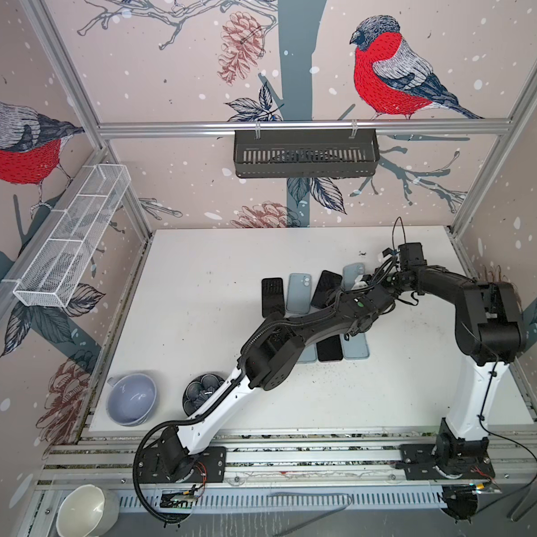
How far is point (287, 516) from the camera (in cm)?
68.5
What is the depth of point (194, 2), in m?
0.772
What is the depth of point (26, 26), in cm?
73.5
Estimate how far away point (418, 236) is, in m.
1.238
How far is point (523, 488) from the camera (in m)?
0.689
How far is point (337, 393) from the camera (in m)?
0.854
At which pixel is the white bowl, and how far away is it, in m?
(87, 509), 0.685 m
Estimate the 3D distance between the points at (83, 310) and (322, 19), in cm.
99.5
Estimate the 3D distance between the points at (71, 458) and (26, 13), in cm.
103.1
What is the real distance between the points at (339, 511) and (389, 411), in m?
0.253
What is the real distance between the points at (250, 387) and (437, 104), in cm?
92.3
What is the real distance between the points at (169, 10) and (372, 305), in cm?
86.2
